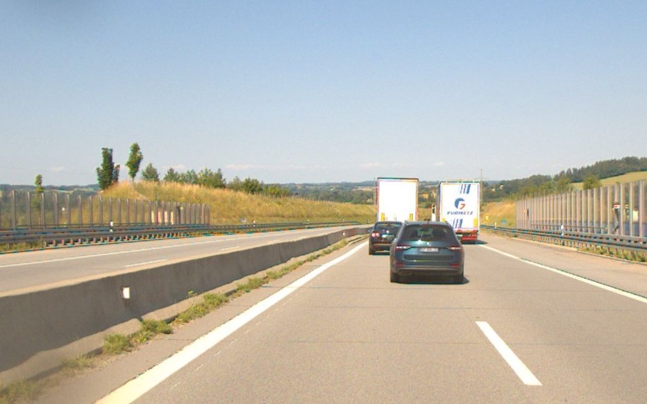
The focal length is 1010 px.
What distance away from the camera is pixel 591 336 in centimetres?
1304

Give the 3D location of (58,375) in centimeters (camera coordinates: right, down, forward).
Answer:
(-245, 154, 961)

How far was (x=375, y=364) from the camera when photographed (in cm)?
1055

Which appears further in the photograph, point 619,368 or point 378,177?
point 378,177

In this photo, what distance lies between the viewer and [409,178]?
63031 mm

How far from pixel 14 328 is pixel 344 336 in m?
4.84

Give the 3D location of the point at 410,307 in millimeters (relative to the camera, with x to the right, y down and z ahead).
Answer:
(1508, 1749, 17418)

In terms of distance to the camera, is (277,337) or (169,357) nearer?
(169,357)

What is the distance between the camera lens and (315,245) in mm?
42281

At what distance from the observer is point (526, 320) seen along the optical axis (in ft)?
49.8

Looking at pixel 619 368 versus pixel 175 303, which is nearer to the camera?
pixel 619 368

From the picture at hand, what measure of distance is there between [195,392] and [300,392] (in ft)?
3.00

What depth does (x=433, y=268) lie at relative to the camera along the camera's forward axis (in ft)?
72.9

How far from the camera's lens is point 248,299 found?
1889 cm

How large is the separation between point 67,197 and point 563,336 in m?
49.4

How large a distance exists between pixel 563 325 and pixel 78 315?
710cm

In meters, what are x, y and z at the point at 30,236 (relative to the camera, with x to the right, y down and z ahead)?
(-13.81, 1.57, 49.19)

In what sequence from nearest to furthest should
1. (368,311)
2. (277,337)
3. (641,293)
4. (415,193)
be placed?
(277,337), (368,311), (641,293), (415,193)

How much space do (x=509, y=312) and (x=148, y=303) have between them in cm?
596

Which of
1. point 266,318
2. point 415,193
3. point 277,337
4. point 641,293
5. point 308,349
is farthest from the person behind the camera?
point 415,193

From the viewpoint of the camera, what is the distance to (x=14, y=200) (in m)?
51.4

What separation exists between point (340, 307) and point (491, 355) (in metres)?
6.54

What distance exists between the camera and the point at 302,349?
1180 centimetres
